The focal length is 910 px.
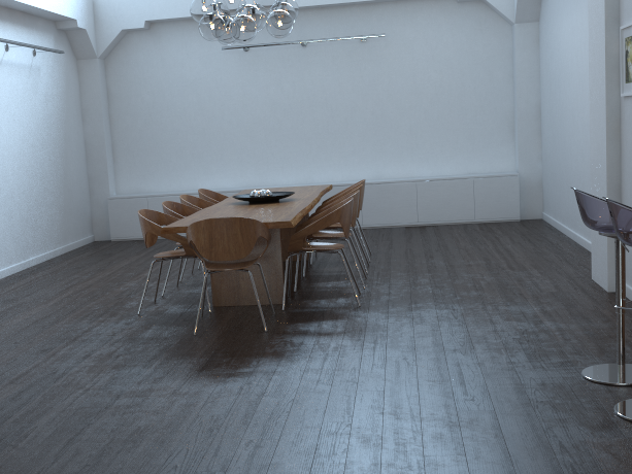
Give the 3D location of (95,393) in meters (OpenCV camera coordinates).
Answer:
(-1.26, 0.89, 5.12)

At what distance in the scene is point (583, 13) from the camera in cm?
925

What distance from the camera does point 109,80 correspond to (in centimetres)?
1289

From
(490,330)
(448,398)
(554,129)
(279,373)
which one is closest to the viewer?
(448,398)

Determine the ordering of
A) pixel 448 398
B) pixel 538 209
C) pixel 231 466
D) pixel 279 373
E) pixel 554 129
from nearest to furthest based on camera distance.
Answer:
pixel 231 466 → pixel 448 398 → pixel 279 373 → pixel 554 129 → pixel 538 209

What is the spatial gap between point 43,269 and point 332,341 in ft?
17.5

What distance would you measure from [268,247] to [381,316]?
1.19 meters

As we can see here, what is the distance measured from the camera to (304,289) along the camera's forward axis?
8088mm

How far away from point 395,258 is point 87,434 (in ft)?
18.4

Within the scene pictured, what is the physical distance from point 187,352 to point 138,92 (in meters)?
7.65

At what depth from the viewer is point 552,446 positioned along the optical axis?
156 inches

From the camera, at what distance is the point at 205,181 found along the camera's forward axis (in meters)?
13.0

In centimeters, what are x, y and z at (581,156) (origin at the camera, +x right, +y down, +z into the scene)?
(271, -82, 957)

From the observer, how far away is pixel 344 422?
14.4ft

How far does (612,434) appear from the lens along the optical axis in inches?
161

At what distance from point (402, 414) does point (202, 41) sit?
9.21 meters

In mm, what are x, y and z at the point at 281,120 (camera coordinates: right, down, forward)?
(-478, -1624, 12755)

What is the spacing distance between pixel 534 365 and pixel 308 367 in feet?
4.24

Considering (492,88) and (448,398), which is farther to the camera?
(492,88)

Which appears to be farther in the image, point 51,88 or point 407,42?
point 407,42

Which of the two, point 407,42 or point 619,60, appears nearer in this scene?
point 619,60

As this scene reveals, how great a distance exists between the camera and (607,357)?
210 inches

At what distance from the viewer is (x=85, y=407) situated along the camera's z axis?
4.85 metres
